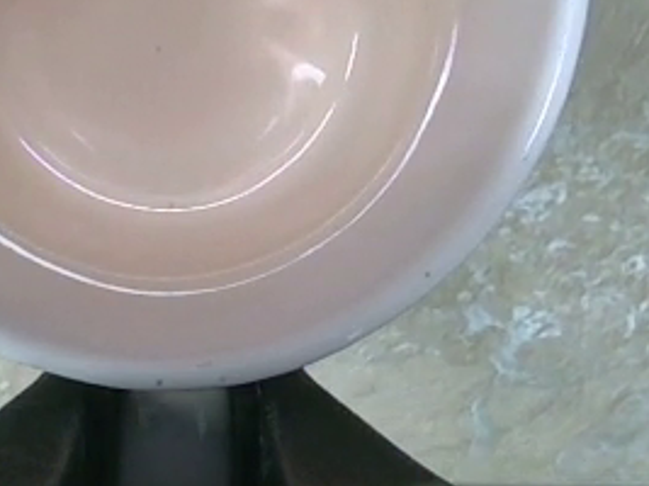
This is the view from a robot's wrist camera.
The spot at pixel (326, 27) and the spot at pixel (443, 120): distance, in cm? about 2.8 centimeters
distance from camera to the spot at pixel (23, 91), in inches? about 5.0 inches
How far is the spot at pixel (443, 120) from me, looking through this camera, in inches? about 4.5 inches
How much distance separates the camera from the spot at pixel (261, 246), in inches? about 4.7 inches
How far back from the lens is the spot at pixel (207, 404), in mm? about 107 millimeters
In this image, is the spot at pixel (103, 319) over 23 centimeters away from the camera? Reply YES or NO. NO
